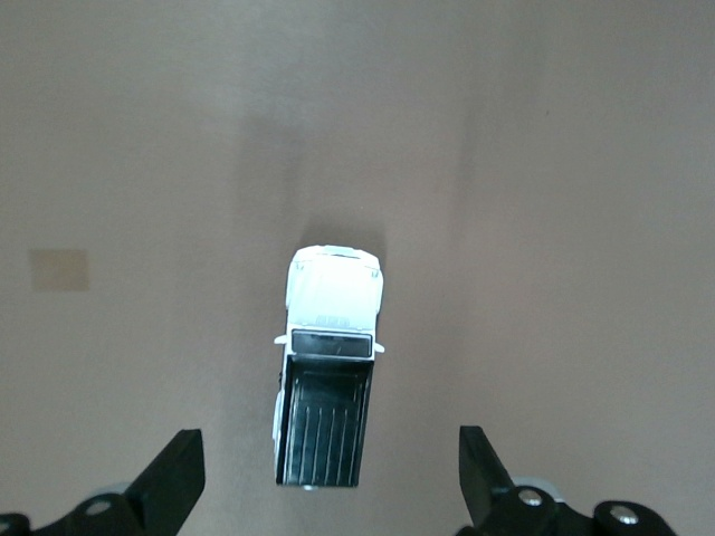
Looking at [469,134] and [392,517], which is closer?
[469,134]

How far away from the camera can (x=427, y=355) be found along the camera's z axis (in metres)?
0.269

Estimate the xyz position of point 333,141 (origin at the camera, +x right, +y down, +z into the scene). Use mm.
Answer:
(-15, -73, 240)

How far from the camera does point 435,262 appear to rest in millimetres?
259

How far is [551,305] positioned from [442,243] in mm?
82

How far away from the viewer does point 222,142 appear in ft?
0.767

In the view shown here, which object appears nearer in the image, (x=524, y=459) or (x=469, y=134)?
(x=469, y=134)

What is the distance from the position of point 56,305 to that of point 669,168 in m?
0.370

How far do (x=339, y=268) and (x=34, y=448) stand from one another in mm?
208

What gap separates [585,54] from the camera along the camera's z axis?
248 mm

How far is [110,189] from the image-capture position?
0.231m

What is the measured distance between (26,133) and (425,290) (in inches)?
9.09

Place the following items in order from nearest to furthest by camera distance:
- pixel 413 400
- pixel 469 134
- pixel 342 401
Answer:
pixel 342 401 → pixel 469 134 → pixel 413 400

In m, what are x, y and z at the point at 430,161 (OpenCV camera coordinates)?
(0.040, -0.064, 0.248)

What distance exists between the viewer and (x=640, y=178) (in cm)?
26.4

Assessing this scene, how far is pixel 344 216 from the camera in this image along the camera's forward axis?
0.816ft

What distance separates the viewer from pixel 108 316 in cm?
24.2

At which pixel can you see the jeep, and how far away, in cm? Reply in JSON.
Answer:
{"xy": [326, 370], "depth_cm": 21.7}
